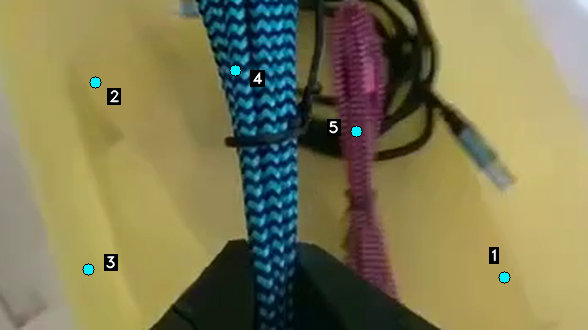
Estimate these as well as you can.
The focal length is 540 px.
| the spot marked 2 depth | 0.251 m |
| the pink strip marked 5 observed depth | 0.231 m |
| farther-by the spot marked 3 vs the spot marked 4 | 0.145 m |
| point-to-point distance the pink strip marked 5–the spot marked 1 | 0.097 m |
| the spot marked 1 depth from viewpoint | 0.254 m |
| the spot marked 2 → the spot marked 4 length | 0.185 m |
